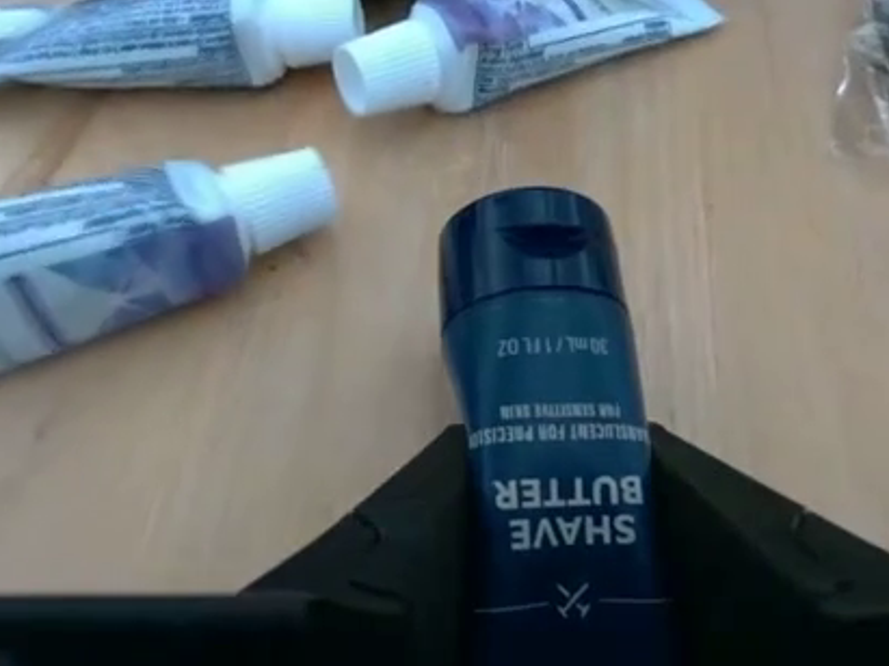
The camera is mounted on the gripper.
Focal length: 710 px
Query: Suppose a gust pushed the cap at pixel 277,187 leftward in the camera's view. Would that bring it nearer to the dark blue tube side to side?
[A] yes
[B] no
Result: B
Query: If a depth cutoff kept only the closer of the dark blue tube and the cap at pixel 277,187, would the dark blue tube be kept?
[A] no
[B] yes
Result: B
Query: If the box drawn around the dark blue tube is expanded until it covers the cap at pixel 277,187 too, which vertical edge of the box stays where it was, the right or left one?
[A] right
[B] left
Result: A
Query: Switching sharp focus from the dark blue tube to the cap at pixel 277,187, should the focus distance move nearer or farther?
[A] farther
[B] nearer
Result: A
